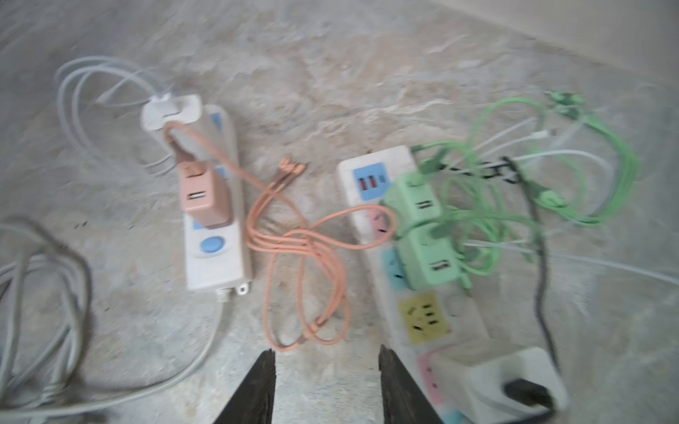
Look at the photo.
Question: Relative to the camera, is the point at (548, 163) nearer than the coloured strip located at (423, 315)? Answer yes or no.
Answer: No

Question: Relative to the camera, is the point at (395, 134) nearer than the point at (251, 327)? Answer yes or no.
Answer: No

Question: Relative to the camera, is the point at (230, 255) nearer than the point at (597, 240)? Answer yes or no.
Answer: Yes

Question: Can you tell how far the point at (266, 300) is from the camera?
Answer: Roughly 23 cm from the viewpoint.

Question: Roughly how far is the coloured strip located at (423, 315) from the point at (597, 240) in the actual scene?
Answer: Somewhere around 22 cm.

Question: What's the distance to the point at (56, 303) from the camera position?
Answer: About 23 cm.

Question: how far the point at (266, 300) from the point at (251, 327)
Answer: Approximately 3 cm.

